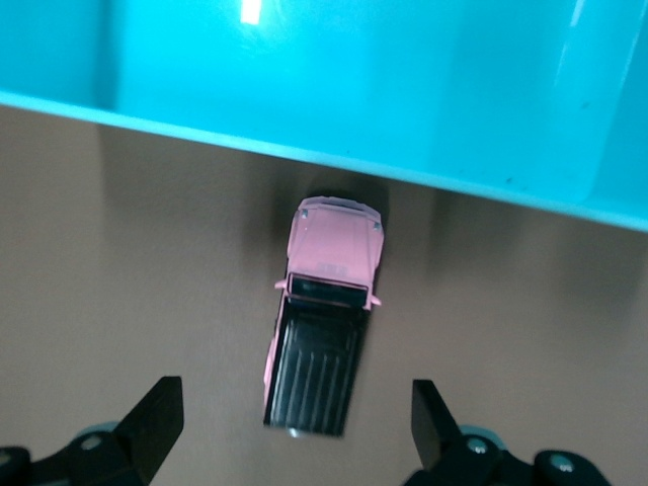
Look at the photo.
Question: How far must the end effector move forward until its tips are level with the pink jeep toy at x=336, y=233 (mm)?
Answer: Looks like 51 mm.

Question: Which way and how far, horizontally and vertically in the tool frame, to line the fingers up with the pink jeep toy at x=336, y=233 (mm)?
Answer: You'd move 17 mm to the right and 60 mm up.

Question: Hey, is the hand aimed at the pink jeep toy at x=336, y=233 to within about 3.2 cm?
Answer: Nope

